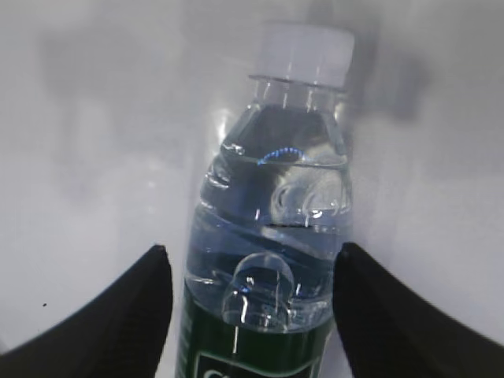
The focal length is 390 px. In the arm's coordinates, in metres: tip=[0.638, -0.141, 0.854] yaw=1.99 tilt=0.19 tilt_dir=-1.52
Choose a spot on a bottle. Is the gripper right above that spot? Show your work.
Bottle: at (272, 213)
Going straight down, the gripper lands at: (249, 254)
Error right in the image ≈ 0.006 m
Error up in the image ≈ 0.011 m
Image right, in the arm's axes = (cos(yaw), sin(yaw)) = (cos(1.99), sin(1.99)) = (-0.407, 0.913)
Image up, in the arm's axes = (-sin(yaw), cos(yaw)) = (-0.913, -0.407)
Move = error right * image right + error up * image up = 0.006 * (-0.407, 0.913) + 0.011 * (-0.913, -0.407) = (-0.012, 0.001) m
New position = tip + move = (0.638, -0.141) + (-0.012, 0.001) = (0.626, -0.140) m
Length of the move = sqrt((-0.012)^2 + 0.001^2) = 0.012 m
Lined up (within 0.02 m)? 0.012 < 0.02, so yes
